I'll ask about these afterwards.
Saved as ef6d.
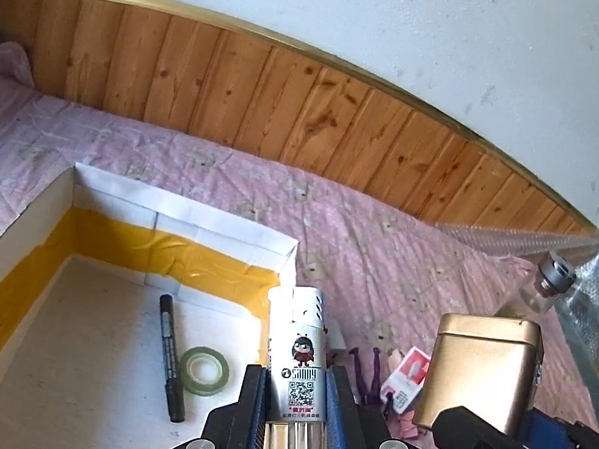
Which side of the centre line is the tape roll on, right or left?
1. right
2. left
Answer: 2
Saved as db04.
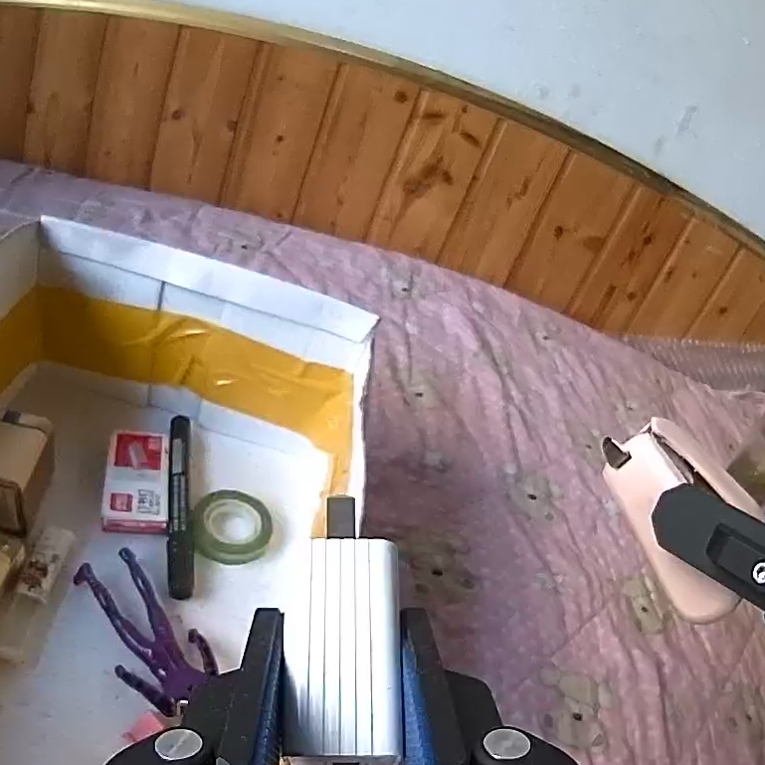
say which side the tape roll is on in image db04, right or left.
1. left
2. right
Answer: 1
